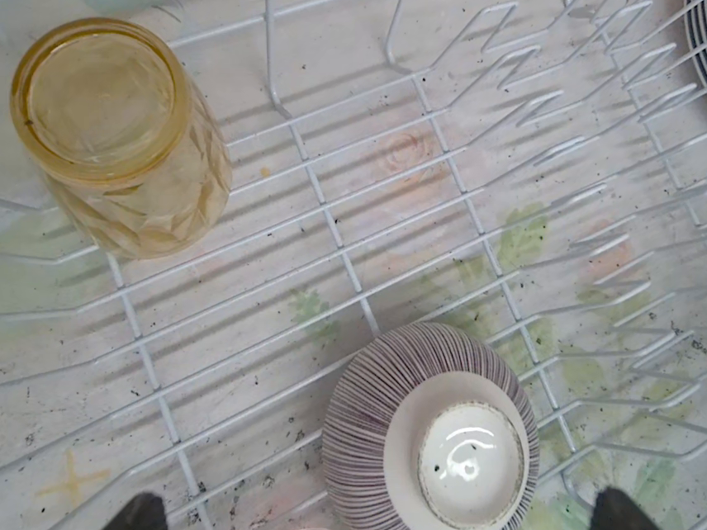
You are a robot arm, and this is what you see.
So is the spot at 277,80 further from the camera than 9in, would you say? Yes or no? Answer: yes
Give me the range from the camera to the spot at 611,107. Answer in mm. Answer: 382mm
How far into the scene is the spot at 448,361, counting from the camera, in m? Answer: 0.267m
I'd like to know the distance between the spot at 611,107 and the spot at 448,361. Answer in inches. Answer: 9.2in
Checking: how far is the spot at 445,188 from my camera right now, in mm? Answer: 350mm
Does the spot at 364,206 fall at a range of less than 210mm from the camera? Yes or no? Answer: no
